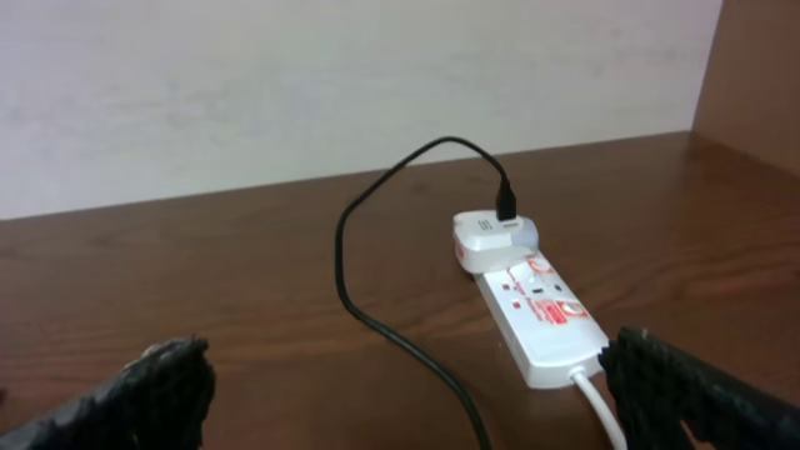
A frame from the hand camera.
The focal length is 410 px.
> How much farther forward along the gripper's pointing direction is the white adapter plug @ (490, 238) than the fingertips? Use cm. Roughly is fine.
23 cm.
> Does the white adapter plug @ (490, 238) sit on the left-hand side of the gripper in this picture? True or false?
False.
